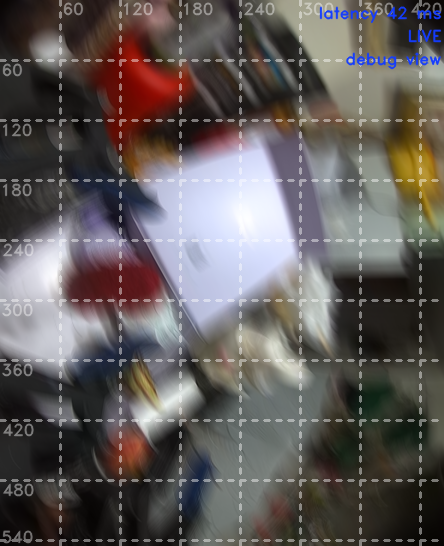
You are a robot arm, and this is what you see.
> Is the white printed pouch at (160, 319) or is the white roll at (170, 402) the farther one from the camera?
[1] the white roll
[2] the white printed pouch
1
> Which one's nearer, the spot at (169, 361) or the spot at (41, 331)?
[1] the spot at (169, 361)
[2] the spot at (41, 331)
2
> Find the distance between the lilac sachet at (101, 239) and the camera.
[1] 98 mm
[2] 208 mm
2
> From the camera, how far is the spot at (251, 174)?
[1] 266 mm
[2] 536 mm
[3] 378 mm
1
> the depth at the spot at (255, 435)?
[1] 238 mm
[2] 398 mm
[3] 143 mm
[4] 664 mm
2
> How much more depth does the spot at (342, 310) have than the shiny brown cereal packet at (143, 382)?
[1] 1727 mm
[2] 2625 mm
2
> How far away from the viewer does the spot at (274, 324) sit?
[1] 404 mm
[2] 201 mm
1
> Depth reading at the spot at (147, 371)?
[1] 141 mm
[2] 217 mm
2
